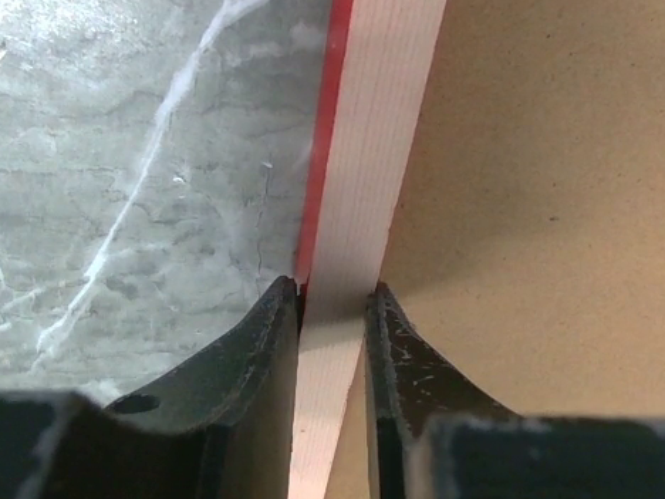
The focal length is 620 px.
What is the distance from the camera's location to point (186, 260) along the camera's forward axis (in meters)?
0.152

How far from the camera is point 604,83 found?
125mm

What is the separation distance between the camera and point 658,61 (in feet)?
0.400

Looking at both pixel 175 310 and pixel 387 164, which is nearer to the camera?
pixel 387 164

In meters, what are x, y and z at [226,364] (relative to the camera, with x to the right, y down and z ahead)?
(-0.016, 0.017, 0.093)

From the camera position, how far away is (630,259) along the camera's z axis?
159mm

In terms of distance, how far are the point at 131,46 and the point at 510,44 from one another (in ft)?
0.239

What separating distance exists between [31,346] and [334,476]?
105mm

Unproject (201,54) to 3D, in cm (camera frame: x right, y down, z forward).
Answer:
(-2.5, -3.8, 11.8)

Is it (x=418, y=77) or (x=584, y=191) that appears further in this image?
(x=584, y=191)

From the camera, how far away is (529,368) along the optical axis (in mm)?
186

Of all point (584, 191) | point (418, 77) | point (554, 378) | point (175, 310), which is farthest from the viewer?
point (554, 378)

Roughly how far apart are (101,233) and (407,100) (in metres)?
0.077

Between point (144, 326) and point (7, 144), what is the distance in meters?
0.059

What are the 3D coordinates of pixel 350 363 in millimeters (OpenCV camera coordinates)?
(5, 29, 159)

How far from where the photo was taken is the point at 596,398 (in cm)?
19.9

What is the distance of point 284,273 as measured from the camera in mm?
158

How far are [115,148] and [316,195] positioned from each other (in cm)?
4.3

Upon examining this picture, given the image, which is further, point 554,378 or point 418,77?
point 554,378

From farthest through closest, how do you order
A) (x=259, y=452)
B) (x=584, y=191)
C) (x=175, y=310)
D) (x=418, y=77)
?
(x=175, y=310) → (x=584, y=191) → (x=418, y=77) → (x=259, y=452)

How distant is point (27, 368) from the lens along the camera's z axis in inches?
6.76

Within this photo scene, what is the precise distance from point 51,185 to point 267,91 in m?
0.052

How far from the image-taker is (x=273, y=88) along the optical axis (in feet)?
0.408
